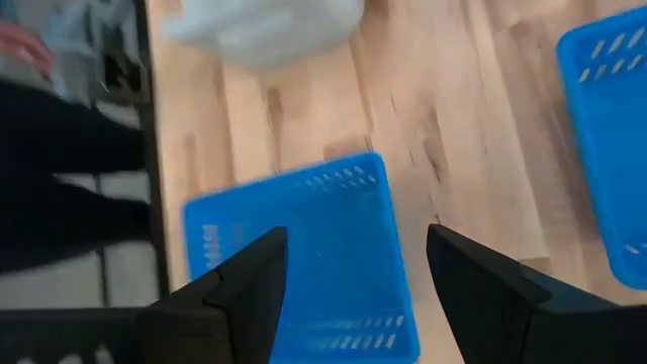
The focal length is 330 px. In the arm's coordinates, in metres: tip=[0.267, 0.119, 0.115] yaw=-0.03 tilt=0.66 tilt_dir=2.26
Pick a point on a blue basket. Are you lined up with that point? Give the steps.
Blue basket: pixel (302, 252)
Going straight down, the gripper lands at: (429, 228)
Error right in the image: about -0.096 m
Error up in the image: about -0.020 m
Image right, in the arm's axes = (cos(yaw), sin(yaw)) = (cos(-0.03), sin(-0.03)) = (1.000, -0.030)
Image up, in the arm's axes = (-sin(yaw), cos(yaw)) = (0.030, 1.000)
Move = error right * image right + error up * image up = -0.096 * (1.000, -0.030) + (-0.020) * (0.030, 1.000) = (-0.097, -0.017) m
Target = tip + move = (0.267, 0.119) + (-0.097, -0.017) = (0.170, 0.102) m
Length of the move = sqrt((-0.097)^2 + (-0.017)^2) = 0.098 m
Lined up (within 0.02 m)? 0.098 >= 0.02, so no
